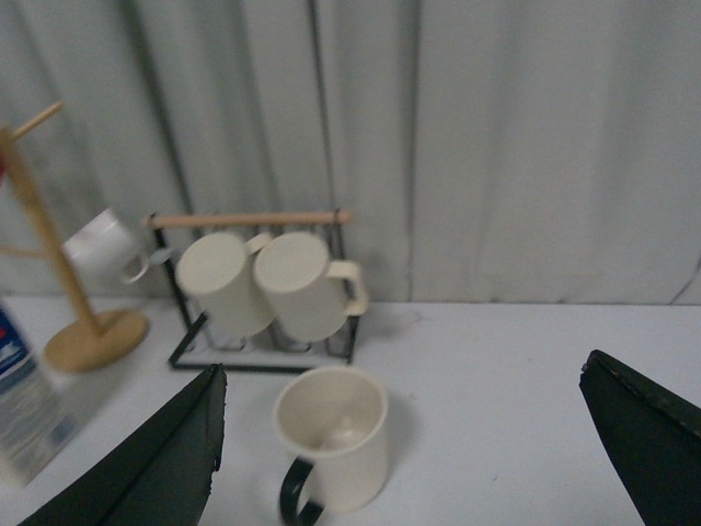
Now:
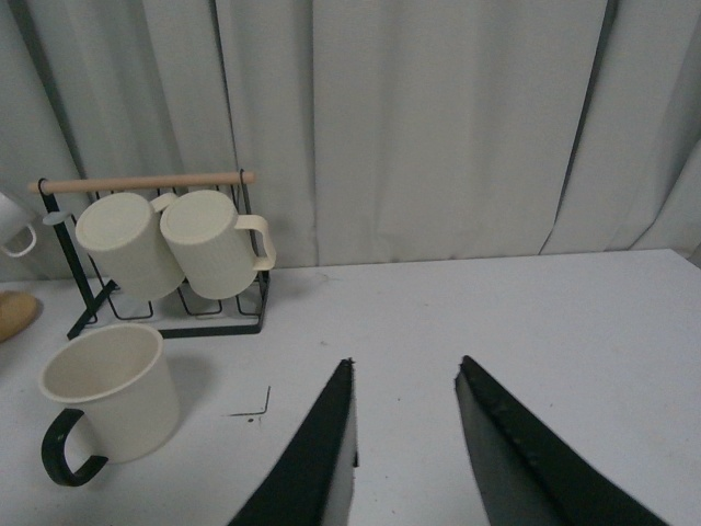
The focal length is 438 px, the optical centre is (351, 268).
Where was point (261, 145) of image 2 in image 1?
[358, 181]
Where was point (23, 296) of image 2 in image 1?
[134, 316]
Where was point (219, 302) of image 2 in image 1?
[308, 343]
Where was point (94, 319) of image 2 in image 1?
[192, 345]
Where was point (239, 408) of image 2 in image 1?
hidden
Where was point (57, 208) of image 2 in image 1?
[164, 243]
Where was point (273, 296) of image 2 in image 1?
[362, 334]
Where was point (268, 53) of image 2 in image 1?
[370, 88]
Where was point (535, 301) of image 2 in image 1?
[665, 366]
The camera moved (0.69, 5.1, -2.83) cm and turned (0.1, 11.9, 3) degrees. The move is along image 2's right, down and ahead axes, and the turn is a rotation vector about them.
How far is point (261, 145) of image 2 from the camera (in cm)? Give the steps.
In image 1: (358, 181)
Lens distortion: small
Without the rotation = (358, 181) rotated by (-0.1, -11.9, -3) degrees = (261, 182)
Shift in y = 182 - 145 = 37 px
Pixels from centre = 182 - 268 = -86 px
Depth = (focal length * move down - pixels from centre * move ahead) / shift = (438 * 5.1 - (-86) * (-2.83)) / 37 = (2233.8 - 243.38) / 37 = 1990.42 / 37 = 53.8 cm
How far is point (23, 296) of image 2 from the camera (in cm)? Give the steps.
In image 1: (134, 316)
Lens distortion: small
Without the rotation = (134, 316) rotated by (-0.1, -11.9, -3) degrees = (9, 339)
Shift in y = 339 - 296 = 43 px
Pixels from centre = 339 - 268 = 71 px
Depth = (focal length * move down - pixels from centre * move ahead) / shift = (438 * 5.1 - 71 * (-2.83)) / 43 = (2233.8 - (-200.93)) / 43 = 2434.73 / 43 = 56.6 cm
